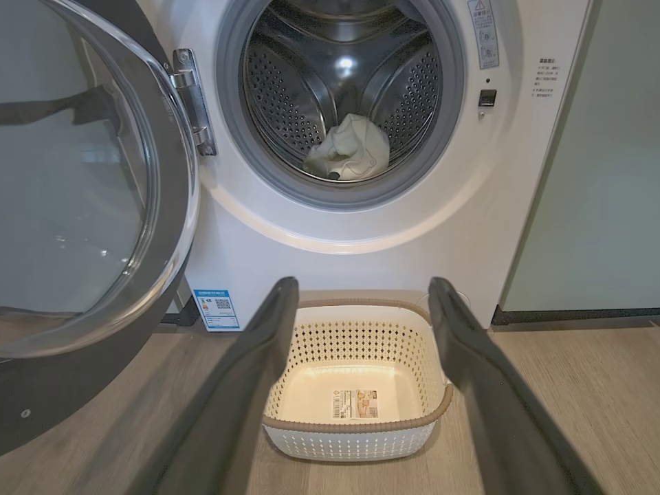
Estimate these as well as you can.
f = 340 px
What depth would a depth sensor at the camera report for pixel column 613, row 172, in cm? Digits only.
46.5
depth from camera for pixel column 342, row 277
Answer in cm. Digits only.
63.6
Estimate the distance from the camera to pixel column 646, row 304. Answer in cm. Digits only.
62.7
What's the spatial distance between pixel column 272, row 170 and pixel column 613, row 172, in cm? Digits only.
52.4
